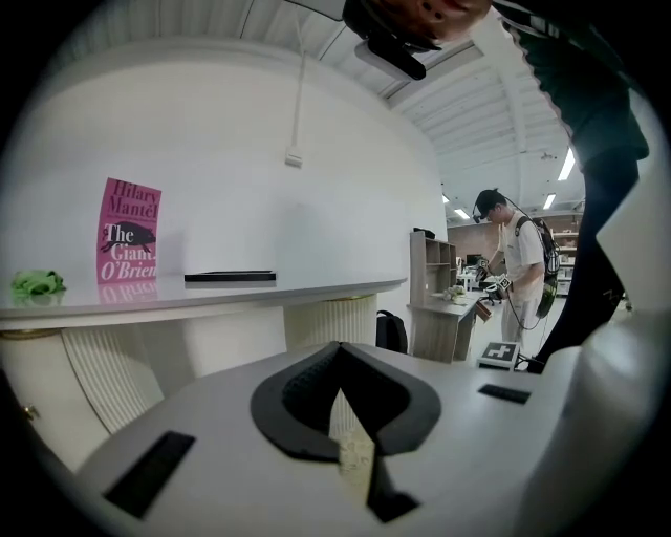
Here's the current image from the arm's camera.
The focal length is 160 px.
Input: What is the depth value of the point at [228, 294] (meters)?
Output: 0.171 meters
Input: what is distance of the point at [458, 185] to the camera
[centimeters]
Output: 285.6 centimeters
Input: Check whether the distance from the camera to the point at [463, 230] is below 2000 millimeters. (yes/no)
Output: no
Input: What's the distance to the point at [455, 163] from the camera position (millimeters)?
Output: 2149 millimeters
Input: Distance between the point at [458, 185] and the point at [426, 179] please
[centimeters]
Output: 242.9 centimeters
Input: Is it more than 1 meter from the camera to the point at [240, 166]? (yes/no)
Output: no
